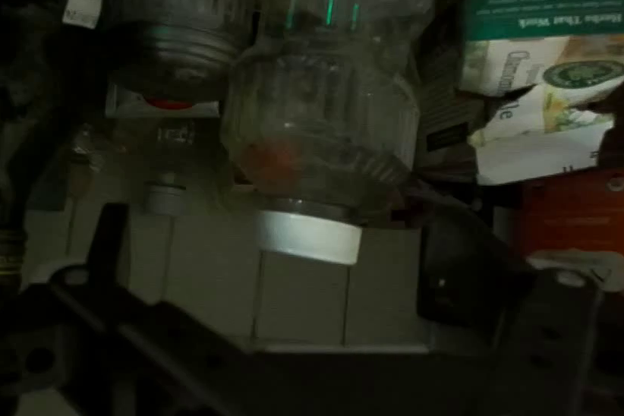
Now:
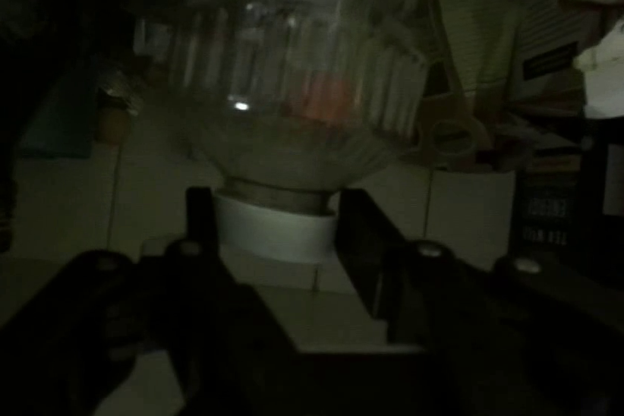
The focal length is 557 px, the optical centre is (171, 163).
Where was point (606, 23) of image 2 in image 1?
[488, 110]
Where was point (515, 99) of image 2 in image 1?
[421, 166]
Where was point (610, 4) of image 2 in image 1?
[491, 96]
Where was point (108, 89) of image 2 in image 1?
[76, 147]
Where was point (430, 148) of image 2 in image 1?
hidden
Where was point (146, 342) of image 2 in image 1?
on the gripper
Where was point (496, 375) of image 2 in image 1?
on the gripper
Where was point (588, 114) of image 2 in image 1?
[480, 181]
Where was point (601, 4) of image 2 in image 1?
[485, 96]
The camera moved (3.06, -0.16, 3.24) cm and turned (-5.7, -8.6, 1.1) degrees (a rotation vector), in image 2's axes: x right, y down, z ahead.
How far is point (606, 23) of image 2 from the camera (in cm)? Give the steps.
In image 1: (488, 110)
Lens distortion: small
Corrected for the turn = (488, 110) rotated by (5.7, 8.6, -1.1) degrees = (615, 37)
Shift in y = 37 − 23 = 14 px
Pixels from centre = 37 − 163 = -126 px
Depth = (focal length × move down − pixels from centre × move ahead) ÷ shift = (557 × (-0.16) − (-126) × 3.24) ÷ 14 = (-89.12 − (-408.24)) ÷ 14 = 319.12 ÷ 14 = 22.8 cm
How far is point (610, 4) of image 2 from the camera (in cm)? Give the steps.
In image 1: (491, 96)
Lens distortion: small
Corrected for the turn = (491, 96) rotated by (5.7, 8.6, -1.1) degrees = (619, 20)
Shift in y = 20 − 4 = 16 px
Pixels from centre = 20 − 163 = -143 px
Depth = (focal length × move down − pixels from centre × move ahead) ÷ shift = (557 × (-0.16) − (-143) × 3.24) ÷ 16 = (-89.12 − (-463.32)) ÷ 16 = 374.2 ÷ 16 = 23.4 cm
